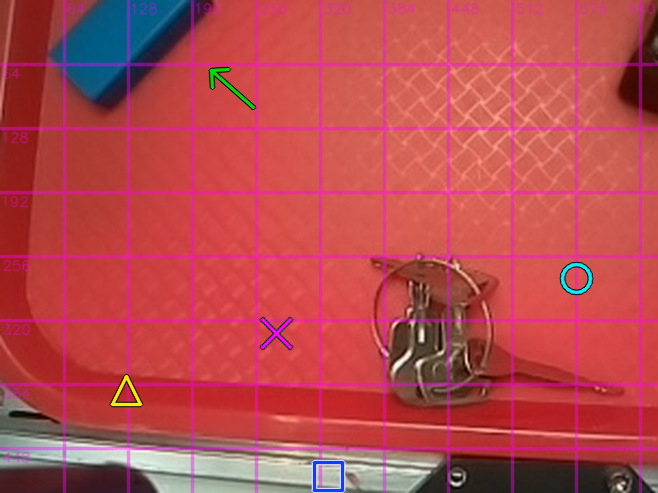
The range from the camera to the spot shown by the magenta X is 284 mm.
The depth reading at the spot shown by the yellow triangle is 287 mm.
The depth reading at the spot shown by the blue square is 278 mm.
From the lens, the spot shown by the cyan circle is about 267 mm away.
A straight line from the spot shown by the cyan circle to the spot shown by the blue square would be 123 mm long.
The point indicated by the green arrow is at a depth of 296 mm.
